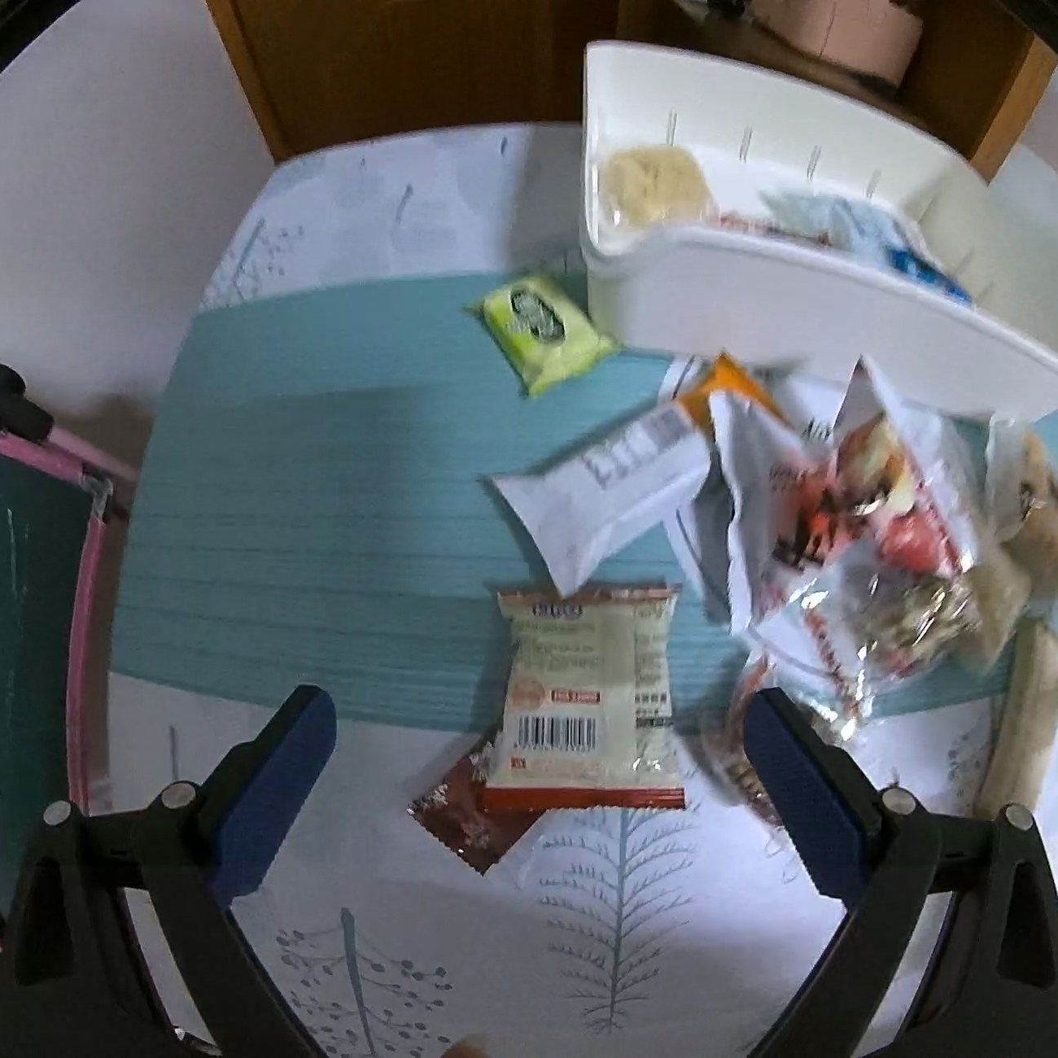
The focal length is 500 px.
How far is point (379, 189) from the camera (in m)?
0.269
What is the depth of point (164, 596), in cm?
19.9
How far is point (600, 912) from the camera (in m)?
0.158
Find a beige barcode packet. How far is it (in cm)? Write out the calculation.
Location: (586, 732)
Endpoints: (505, 699), (669, 697)
Span in pixels = √((669 - 505)² + (699 - 697)²) = 164 px
Real span ≈ 5.6 cm
Depth = focal length × real span / span in pixels = 500 × 5.6 / 164 = 17.1 cm
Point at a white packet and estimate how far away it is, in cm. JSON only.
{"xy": [609, 494], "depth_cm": 18.1}
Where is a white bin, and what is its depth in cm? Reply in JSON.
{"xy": [681, 288], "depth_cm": 16.8}
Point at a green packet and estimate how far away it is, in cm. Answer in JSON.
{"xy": [536, 325], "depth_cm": 20.9}
